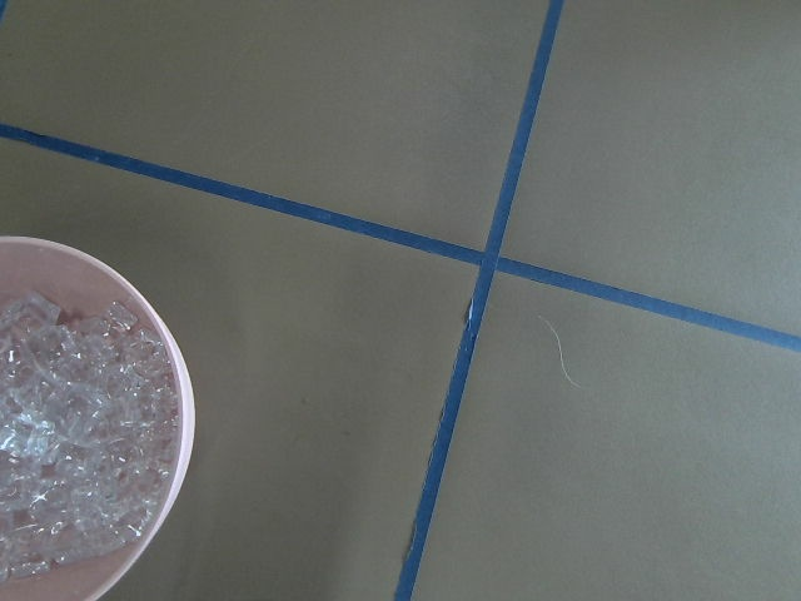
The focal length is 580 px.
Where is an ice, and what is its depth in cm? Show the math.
Position in the image: (88, 393)
Edges: (89, 317), (89, 557)
Apparent size = 557 - 317 = 240 px
Actual size ≈ 13.9 cm
Distance from the camera = focal length · actual size / apparent size = 580 · 13.9 / 240 = 33.6 cm
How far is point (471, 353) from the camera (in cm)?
39.1
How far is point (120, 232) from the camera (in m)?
0.402
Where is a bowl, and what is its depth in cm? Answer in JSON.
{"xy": [70, 278], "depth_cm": 33.2}
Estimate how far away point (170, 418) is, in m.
0.346
